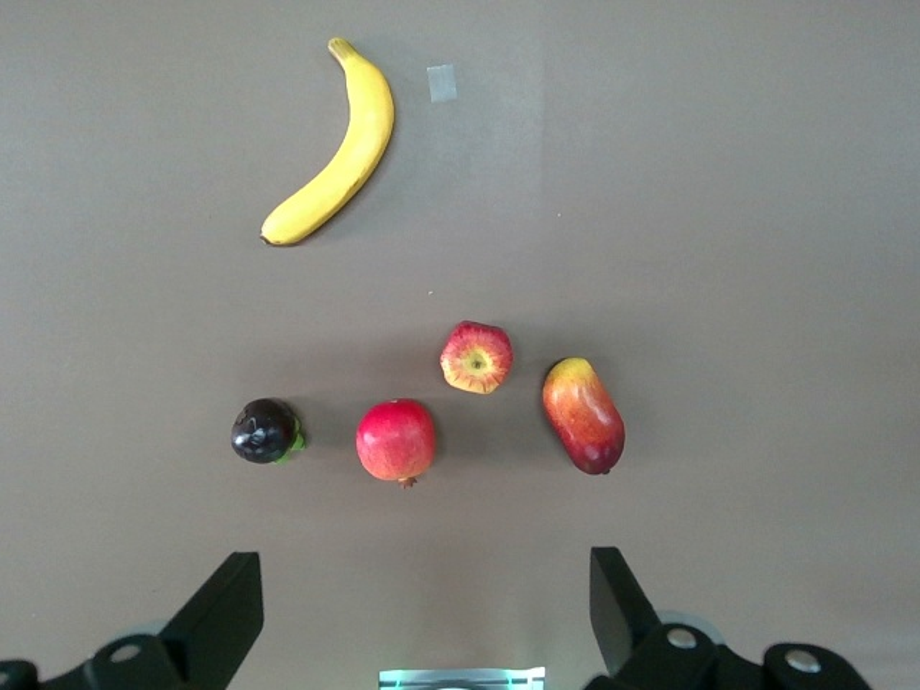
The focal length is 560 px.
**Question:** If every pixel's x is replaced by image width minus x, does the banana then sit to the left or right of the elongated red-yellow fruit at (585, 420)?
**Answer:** Right

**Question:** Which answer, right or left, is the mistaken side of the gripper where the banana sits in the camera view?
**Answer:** Right

